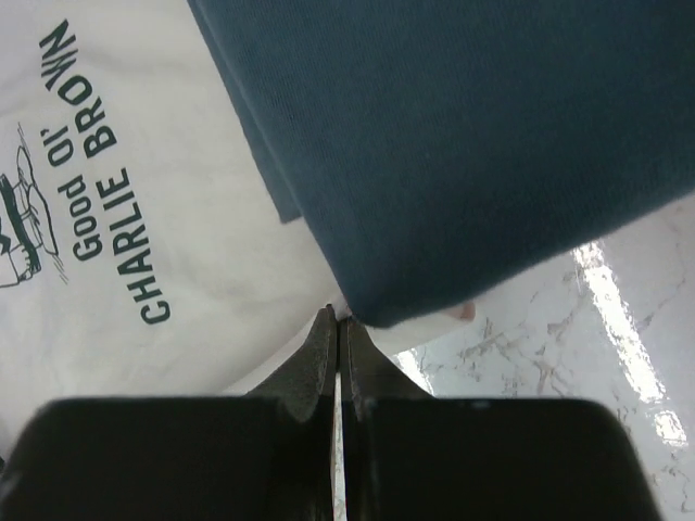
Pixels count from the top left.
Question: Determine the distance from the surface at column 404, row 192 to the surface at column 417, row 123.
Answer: 1.4 cm

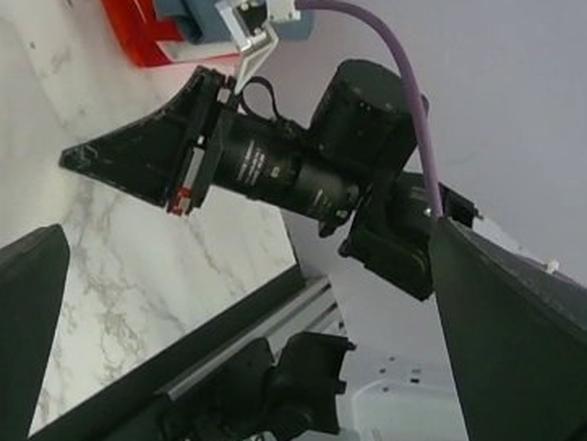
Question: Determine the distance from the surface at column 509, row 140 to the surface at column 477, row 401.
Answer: 71.9 cm

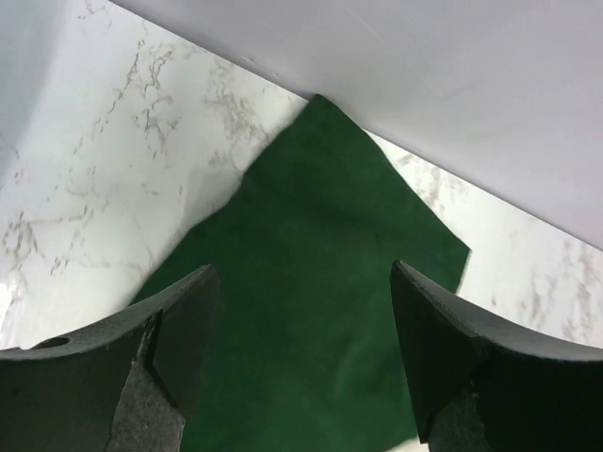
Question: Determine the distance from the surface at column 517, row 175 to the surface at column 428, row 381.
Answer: 22.7 cm

